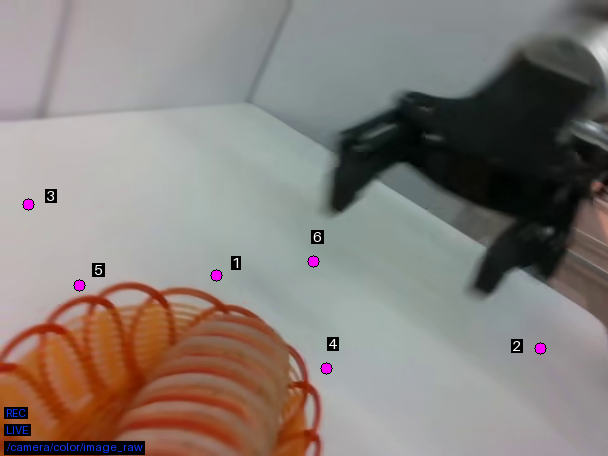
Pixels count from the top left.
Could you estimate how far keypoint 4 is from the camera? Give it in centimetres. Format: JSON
{"estimate_cm": 39.0}
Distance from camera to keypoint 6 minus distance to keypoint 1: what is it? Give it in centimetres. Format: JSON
{"estimate_cm": 8.8}
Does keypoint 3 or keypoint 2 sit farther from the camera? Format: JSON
{"estimate": "keypoint 2"}
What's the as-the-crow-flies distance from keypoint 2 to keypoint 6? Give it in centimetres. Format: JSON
{"estimate_cm": 25.2}
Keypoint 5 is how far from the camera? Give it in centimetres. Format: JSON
{"estimate_cm": 34.9}
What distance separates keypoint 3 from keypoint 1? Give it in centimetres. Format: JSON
{"estimate_cm": 13.4}
